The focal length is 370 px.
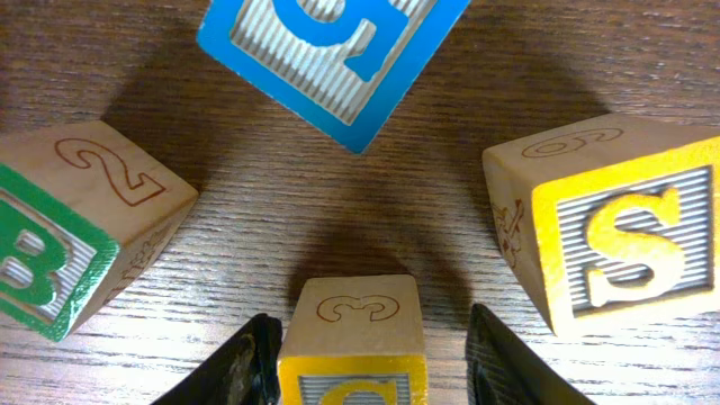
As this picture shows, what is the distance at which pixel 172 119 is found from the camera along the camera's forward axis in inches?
3.47

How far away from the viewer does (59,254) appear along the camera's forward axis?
67mm

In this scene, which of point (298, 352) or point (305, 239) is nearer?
point (298, 352)

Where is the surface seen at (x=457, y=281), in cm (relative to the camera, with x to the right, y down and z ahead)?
(2.6, 2.1, 9.7)

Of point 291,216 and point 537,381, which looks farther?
point 291,216

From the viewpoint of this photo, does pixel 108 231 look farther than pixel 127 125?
No

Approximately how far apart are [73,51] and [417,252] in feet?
0.315

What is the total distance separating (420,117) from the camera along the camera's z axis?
0.084 meters

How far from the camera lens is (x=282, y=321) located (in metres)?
0.105

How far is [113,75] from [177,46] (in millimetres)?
18

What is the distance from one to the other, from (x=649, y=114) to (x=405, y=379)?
78 millimetres

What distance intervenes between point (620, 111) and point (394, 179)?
53 millimetres

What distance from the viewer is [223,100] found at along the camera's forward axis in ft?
0.282

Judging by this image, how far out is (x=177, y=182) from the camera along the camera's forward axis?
0.090 m

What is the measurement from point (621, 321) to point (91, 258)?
0.314 ft

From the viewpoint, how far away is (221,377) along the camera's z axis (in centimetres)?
6.6

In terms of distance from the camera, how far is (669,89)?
0.258 ft

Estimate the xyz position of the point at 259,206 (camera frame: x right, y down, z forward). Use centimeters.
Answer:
(-2.6, 0.1, 9.4)

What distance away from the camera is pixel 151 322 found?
10.8 centimetres

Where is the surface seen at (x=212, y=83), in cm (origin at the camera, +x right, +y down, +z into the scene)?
(-3.5, -2.8, 8.5)

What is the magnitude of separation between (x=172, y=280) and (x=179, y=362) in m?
0.030
